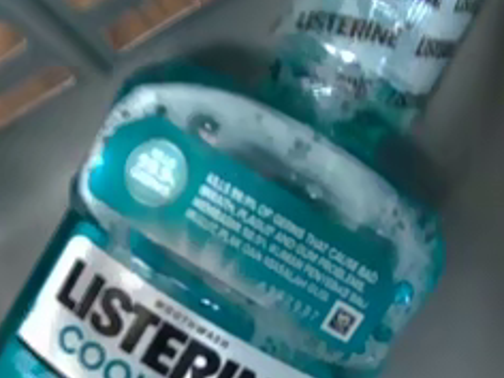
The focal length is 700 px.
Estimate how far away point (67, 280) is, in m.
0.134
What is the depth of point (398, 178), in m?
0.130
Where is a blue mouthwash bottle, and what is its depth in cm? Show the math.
Pixel: (238, 268)
Edges: (88, 163), (387, 354)
Size in pixels = √((387 - 88)² + (354 - 163)²) = 355 px
True size ≈ 6.6 cm
Depth = focal length · true size / size in pixels = 700 · 6.6 / 355 = 13.0 cm
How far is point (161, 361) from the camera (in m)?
0.128
